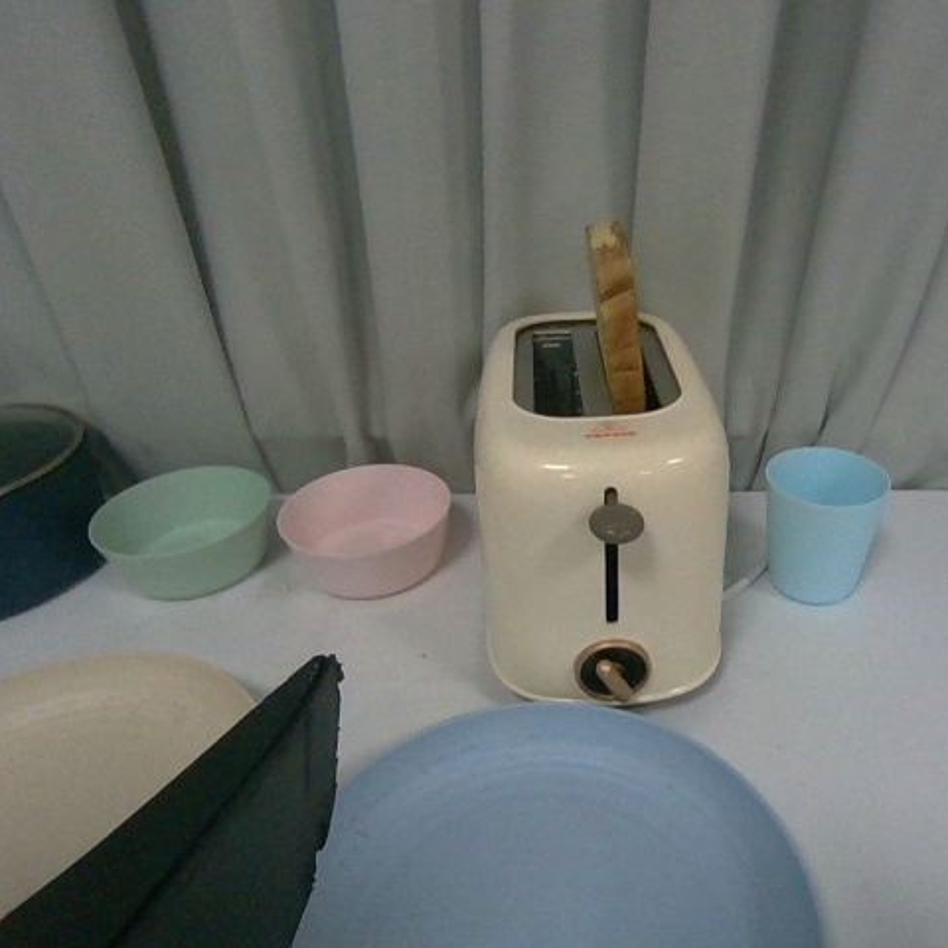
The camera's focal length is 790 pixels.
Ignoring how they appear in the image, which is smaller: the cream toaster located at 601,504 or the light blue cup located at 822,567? The light blue cup
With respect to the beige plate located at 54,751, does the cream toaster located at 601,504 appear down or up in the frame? Up
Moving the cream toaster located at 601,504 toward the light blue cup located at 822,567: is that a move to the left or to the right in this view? Right
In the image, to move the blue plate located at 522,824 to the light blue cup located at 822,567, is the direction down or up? Up
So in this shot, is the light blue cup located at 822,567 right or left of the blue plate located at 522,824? Right
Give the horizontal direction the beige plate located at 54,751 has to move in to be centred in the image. Right
